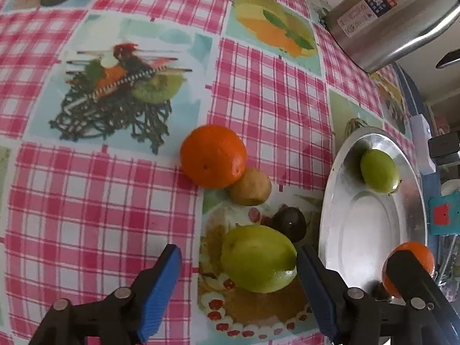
true width of the orange located at (214, 152)	0.035m
true distance the dark fruit located at (288, 221) to the orange located at (214, 152)	0.064m
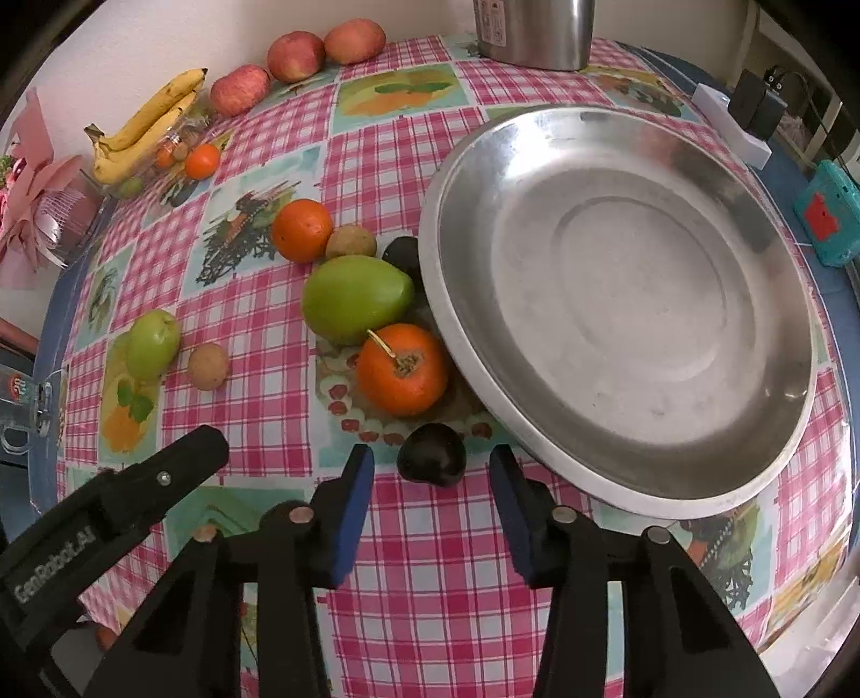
true width of the dark fruit located at (431, 456)	0.025m
true distance the orange located at (302, 226) to the steel bowl located at (616, 296)	0.160m
